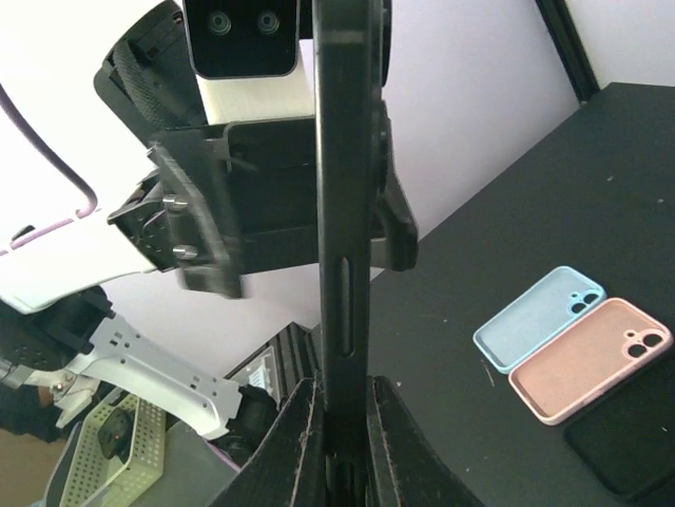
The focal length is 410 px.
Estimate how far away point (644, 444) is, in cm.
35.3
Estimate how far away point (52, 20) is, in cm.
56.5
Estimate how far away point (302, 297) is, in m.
0.863
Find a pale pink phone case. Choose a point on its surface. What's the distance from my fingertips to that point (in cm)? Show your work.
Where the fingertips would meet: pixel (345, 398), depth ≈ 9.6 cm
Pale pink phone case: pixel (586, 359), depth ≈ 43.1 cm
Forward = object depth - fingertip depth = 43.1 - 9.6 = 33.5 cm
Right of the fingertips ≈ 26.5 cm
Down from the fingertips ≈ 7.7 cm
Total distance = √(forward² + right² + down²) = √(33.5² + 26.5² + 7.7²) = 43.4 cm
